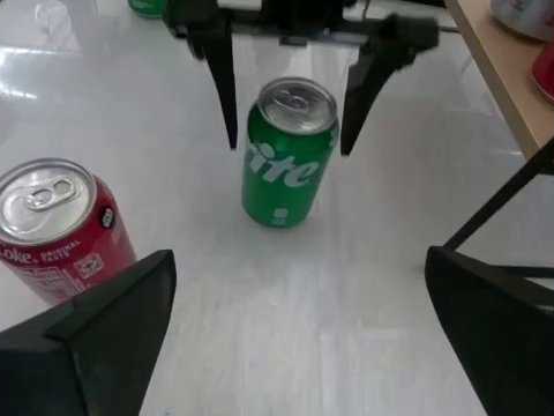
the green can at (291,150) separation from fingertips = 15.5 cm
